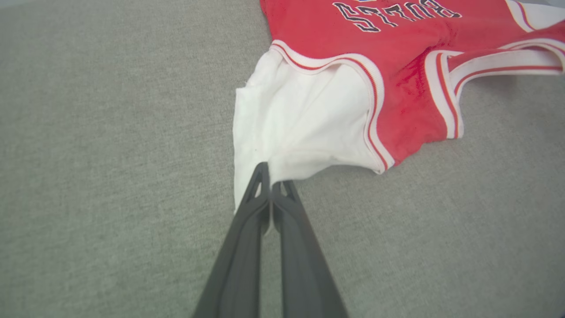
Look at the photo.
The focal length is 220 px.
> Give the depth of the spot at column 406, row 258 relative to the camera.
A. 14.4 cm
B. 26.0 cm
A
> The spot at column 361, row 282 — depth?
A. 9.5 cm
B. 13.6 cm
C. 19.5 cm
B
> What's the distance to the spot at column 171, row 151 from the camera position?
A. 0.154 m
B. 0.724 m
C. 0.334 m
A
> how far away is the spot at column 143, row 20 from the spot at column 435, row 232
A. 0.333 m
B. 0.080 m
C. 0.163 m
A
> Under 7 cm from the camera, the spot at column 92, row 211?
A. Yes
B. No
B
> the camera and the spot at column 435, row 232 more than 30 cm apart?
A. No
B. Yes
A
